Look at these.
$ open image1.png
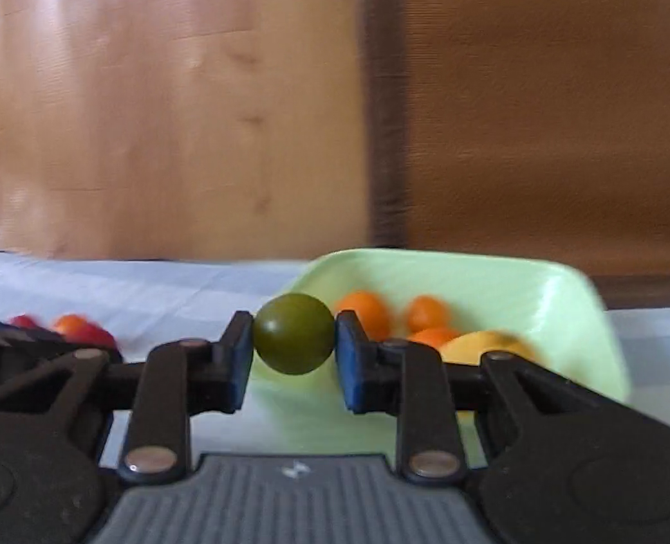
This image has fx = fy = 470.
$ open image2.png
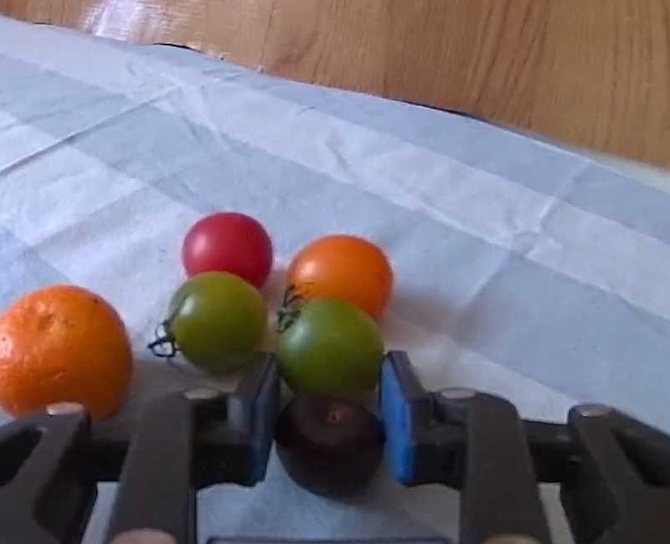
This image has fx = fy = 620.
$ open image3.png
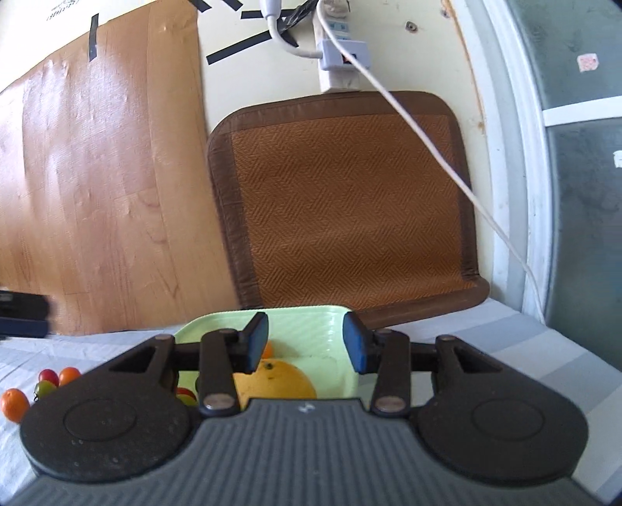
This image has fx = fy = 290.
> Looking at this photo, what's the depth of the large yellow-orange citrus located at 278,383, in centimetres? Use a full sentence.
By my estimate, the large yellow-orange citrus located at 278,383 is 16.2cm from the camera.
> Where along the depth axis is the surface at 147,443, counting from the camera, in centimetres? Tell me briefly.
Measured from the camera, the surface at 147,443 is 3.9cm away.
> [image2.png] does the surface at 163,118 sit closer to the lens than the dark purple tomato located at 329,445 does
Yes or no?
no
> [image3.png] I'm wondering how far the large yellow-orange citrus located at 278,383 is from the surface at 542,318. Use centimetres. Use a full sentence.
The vector from the surface at 542,318 to the large yellow-orange citrus located at 278,383 has a length of 31.5cm.
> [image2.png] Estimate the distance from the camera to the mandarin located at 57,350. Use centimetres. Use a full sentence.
The image puts the mandarin located at 57,350 at a depth of 14.3cm.
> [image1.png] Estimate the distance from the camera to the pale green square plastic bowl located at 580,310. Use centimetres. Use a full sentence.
The pale green square plastic bowl located at 580,310 is at a depth of 24.2cm.
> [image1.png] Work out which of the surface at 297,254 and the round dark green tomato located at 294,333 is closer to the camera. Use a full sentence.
Looking at the surface at 297,254 and the round dark green tomato located at 294,333, the camera sits closer to the round dark green tomato located at 294,333.
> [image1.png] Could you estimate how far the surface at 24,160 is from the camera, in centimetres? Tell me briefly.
Measured from the camera, the surface at 24,160 is 45.7cm away.
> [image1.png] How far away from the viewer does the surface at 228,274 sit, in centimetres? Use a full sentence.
The surface at 228,274 has a depth from the camera of 43.8cm.
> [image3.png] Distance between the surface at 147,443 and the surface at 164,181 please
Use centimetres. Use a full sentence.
The segment joining the surface at 147,443 and the surface at 164,181 has a length of 41.0cm.
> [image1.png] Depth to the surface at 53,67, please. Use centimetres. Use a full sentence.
Looking through the camera, the surface at 53,67 is about 41.0cm away.
